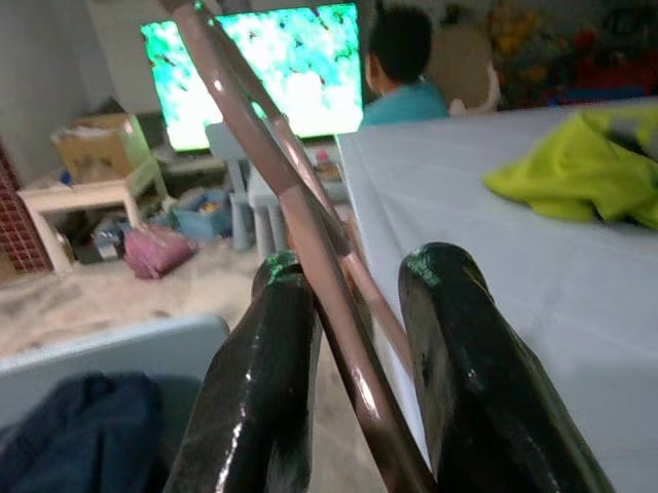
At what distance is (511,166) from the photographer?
437mm

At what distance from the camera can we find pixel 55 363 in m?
0.415

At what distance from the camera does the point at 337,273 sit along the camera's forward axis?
0.271 feet

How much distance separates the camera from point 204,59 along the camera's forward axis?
0.309ft

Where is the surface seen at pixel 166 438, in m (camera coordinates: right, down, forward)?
(-0.146, 0.169, 0.363)

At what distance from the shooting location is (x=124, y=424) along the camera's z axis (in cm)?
34.4

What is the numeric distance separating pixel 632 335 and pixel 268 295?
0.800 ft

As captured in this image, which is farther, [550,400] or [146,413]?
[146,413]

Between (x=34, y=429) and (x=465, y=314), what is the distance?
426 mm

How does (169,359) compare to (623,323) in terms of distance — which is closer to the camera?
(623,323)

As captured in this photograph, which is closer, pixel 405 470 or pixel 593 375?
pixel 405 470

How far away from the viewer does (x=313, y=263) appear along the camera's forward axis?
0.083 meters

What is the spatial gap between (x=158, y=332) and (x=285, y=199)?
1.331 ft

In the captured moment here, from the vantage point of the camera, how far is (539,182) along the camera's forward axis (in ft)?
1.282

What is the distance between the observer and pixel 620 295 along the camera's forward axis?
0.873 ft

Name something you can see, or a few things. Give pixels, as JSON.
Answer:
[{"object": "hanger", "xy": [298, 227]}, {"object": "bright screen", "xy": [308, 77]}]

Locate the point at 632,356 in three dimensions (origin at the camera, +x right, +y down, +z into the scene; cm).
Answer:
(15.9, 5.9, 21.9)

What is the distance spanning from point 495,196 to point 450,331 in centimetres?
40.0
